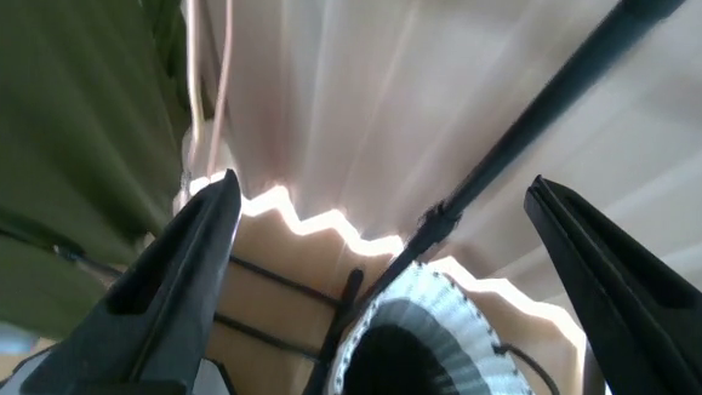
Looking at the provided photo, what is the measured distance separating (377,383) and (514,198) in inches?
20.56

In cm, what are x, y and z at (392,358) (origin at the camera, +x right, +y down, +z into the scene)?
(9.8, 38.3, 93.2)

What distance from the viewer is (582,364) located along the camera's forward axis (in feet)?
3.58

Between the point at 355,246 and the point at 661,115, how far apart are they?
2.425 ft

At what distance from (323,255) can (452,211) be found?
78.0 cm

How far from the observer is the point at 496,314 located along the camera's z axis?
1.10 metres

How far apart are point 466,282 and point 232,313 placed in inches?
25.14

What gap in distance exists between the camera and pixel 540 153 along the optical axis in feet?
2.15

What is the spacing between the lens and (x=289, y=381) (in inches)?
38.13

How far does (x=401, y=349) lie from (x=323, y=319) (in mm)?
223

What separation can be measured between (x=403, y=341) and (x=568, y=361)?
514 mm

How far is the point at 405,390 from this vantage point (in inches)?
36.00

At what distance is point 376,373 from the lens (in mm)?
916

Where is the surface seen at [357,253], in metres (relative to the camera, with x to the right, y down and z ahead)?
(0.016, 0.157, 1.097)

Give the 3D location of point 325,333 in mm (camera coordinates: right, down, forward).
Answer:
(-67, 355, 1024)

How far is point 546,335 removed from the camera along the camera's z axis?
110.1 centimetres

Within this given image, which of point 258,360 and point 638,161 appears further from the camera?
point 258,360

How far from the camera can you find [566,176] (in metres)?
0.68

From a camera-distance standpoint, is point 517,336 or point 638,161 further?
point 517,336

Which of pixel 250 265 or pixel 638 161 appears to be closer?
pixel 638 161

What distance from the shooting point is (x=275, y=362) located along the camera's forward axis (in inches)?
38.45
